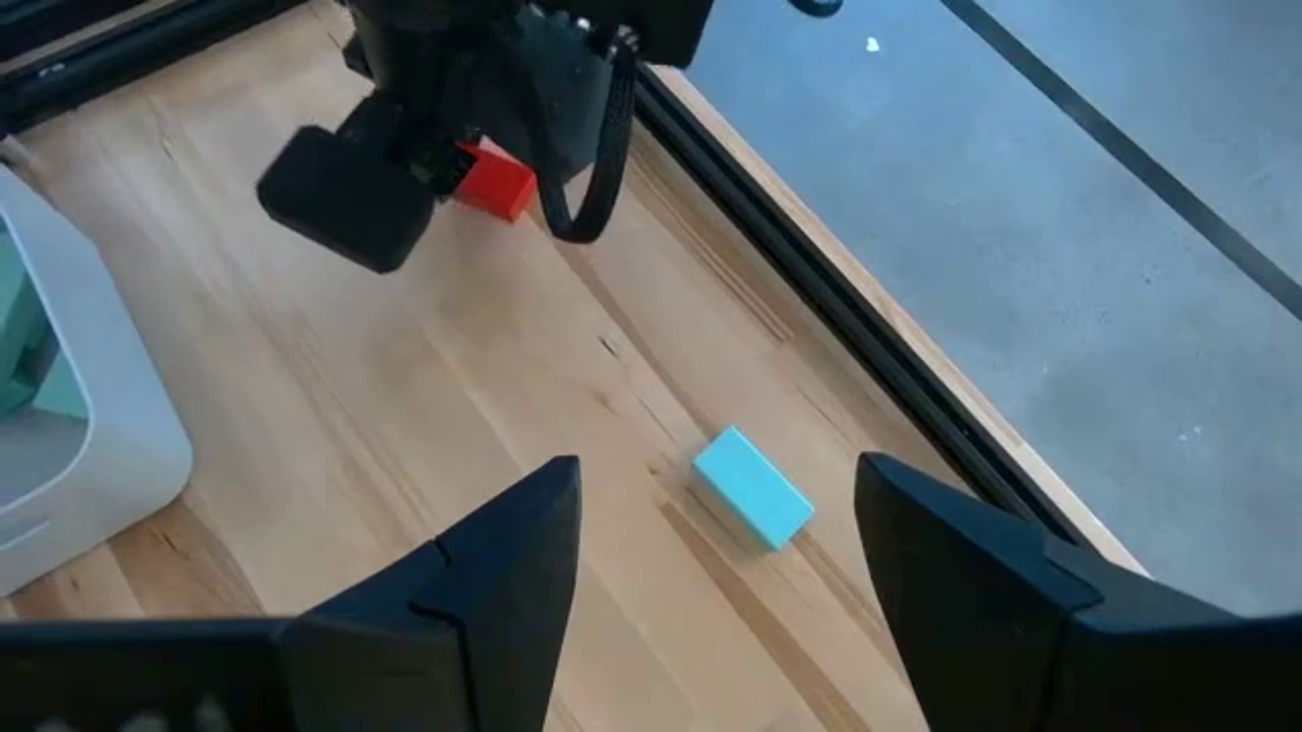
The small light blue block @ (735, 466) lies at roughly 0.34 metres from the camera.
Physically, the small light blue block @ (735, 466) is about 0.06 metres in length.
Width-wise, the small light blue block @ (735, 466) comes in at 0.03 metres.
